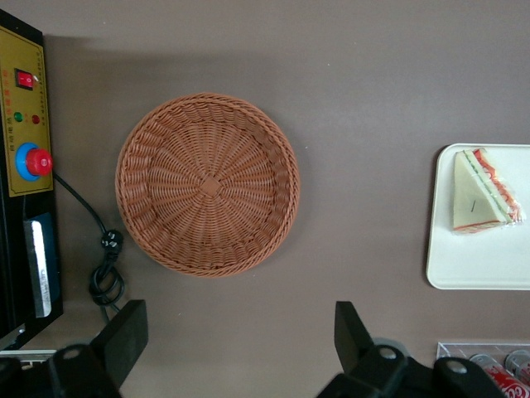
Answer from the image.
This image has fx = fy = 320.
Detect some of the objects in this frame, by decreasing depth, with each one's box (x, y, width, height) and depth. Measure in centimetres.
white rectangular plate: [426, 143, 104, 147]; 59.0 cm
red soda can: [470, 354, 60, 44]; 55.9 cm
round wicker basket: [115, 93, 185, 184]; 54.9 cm
wrapped sandwich: [453, 148, 71, 86]; 51.9 cm

